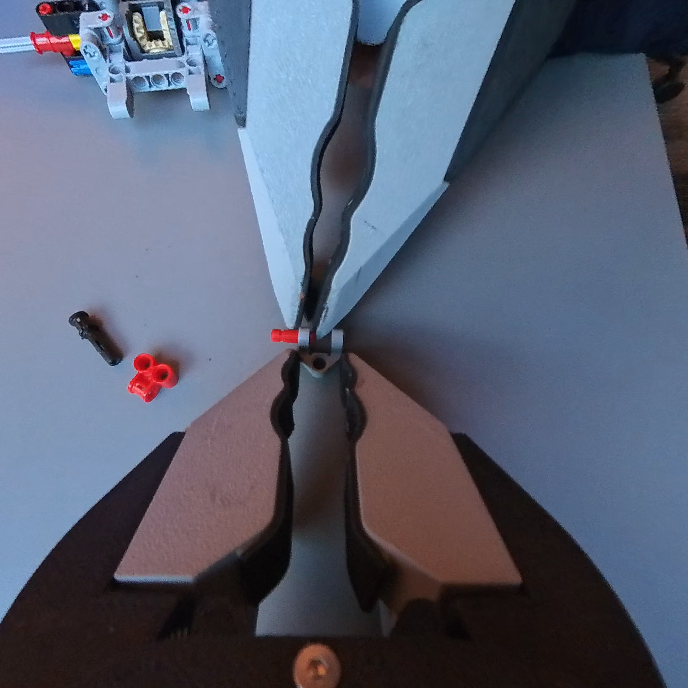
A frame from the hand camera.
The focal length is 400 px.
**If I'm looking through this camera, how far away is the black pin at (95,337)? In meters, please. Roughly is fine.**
The range from the camera to the black pin at (95,337) is 0.15 m.

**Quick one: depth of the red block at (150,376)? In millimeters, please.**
The distance from the camera to the red block at (150,376) is 142 mm.

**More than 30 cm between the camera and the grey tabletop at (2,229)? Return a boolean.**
False

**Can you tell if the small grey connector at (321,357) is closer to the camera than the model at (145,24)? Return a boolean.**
True

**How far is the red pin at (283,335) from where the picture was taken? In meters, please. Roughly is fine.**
From the lens, the red pin at (283,335) is about 0.14 m away.

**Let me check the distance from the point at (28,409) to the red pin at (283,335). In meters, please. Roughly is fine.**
The point at (28,409) and the red pin at (283,335) are 0.10 m apart.

